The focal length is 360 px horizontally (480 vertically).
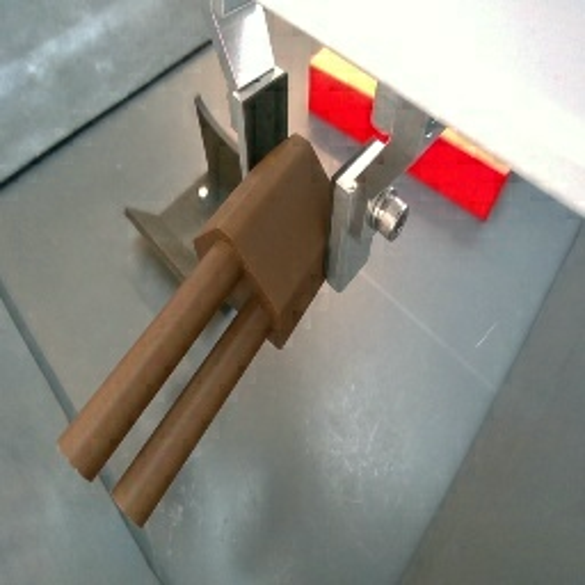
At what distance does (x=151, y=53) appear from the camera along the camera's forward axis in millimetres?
480

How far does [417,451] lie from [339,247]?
199 millimetres

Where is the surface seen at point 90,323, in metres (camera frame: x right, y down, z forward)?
(-0.182, 0.022, 0.330)

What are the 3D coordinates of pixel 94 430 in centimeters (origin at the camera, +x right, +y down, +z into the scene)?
(-4.6, 2.5, 8.5)

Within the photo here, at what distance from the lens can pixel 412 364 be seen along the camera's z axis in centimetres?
30.1

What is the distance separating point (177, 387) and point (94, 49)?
360mm

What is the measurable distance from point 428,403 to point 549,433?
0.080 metres

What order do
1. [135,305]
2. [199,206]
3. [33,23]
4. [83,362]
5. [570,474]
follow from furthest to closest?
1. [33,23]
2. [199,206]
3. [135,305]
4. [83,362]
5. [570,474]

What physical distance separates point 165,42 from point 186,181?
0.193 m

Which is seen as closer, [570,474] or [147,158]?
[570,474]

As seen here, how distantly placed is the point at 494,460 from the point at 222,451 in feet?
0.643

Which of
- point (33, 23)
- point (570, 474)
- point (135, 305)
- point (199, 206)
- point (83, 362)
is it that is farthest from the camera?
point (33, 23)

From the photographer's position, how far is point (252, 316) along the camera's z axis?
0.118m

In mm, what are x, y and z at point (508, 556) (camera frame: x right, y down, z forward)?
(126, 112, 200)

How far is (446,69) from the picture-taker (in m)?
0.064

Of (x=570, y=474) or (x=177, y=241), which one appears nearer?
(x=570, y=474)

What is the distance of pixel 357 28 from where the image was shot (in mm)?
76

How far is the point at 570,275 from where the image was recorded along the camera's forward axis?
0.315 m

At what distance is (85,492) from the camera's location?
24.8 centimetres

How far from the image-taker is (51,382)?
306 millimetres

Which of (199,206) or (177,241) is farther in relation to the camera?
(199,206)

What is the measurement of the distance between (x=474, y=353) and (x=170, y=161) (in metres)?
0.355

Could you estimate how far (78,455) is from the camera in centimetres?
8.3
